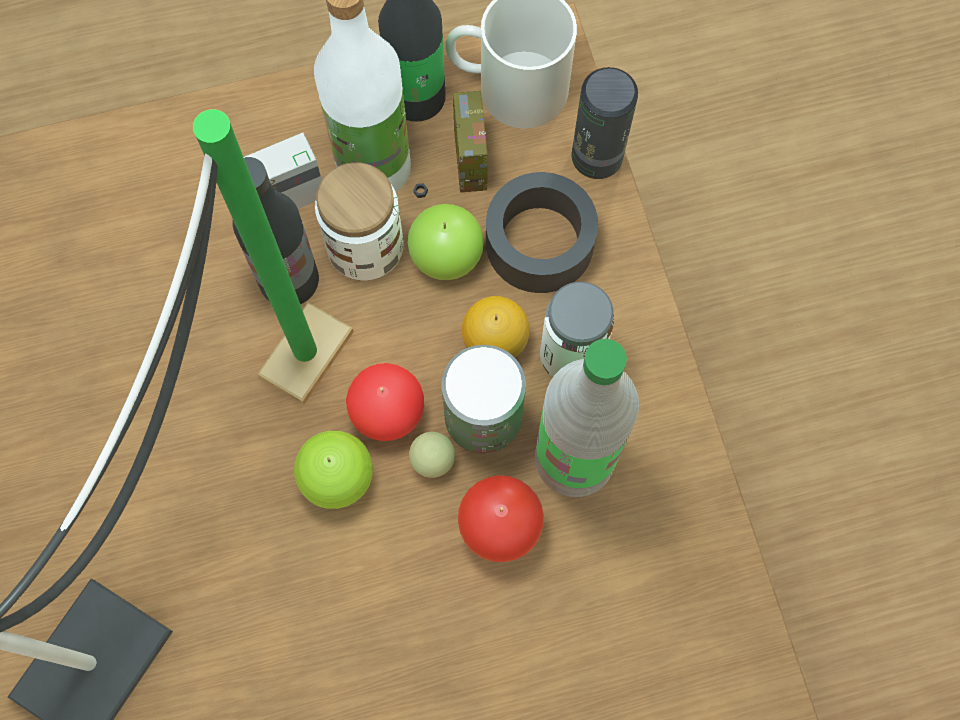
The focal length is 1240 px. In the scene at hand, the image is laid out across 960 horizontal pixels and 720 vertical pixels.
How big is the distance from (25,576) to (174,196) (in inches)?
19.47

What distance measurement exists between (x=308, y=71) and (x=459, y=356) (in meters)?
0.403

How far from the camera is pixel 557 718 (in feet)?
3.618

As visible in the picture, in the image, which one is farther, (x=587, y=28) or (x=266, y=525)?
(x=587, y=28)

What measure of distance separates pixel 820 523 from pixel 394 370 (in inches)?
44.87

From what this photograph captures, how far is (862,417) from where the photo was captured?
210.4cm

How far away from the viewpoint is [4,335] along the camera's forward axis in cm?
121.4

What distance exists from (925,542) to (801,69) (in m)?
0.895

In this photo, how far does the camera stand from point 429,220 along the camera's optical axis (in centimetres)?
118.2

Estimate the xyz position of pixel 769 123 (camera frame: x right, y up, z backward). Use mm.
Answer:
(531, 434, -2279)

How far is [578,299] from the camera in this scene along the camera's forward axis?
1095 mm

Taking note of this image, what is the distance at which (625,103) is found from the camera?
1.144 metres

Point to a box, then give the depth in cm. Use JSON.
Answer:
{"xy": [470, 141], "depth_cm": 119.3}

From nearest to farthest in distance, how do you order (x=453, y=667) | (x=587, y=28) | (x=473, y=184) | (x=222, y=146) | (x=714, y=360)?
1. (x=222, y=146)
2. (x=453, y=667)
3. (x=473, y=184)
4. (x=714, y=360)
5. (x=587, y=28)

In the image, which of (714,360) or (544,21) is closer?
(544,21)

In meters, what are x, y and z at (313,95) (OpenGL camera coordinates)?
(-0.174, 0.276, -1.298)

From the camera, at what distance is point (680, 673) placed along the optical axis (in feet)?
3.658

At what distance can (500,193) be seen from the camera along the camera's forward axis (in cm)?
121.0

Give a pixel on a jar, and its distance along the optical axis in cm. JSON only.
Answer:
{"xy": [574, 324], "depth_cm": 108.7}
